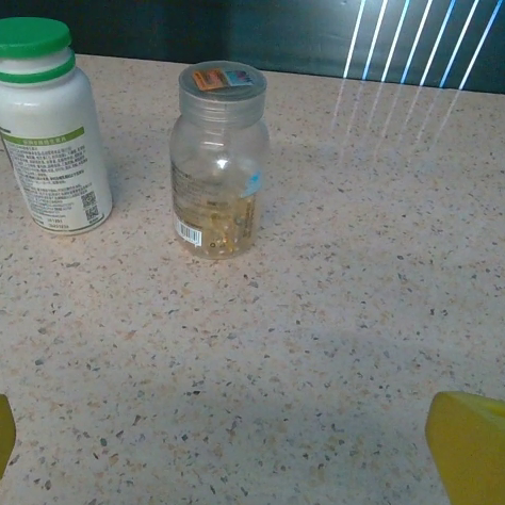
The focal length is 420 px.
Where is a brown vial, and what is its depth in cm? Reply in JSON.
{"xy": [216, 160], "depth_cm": 19.3}
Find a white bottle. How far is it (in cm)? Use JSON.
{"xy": [46, 133], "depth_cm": 19.8}
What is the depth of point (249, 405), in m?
0.18
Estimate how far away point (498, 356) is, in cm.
20.1
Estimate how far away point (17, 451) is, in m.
0.17
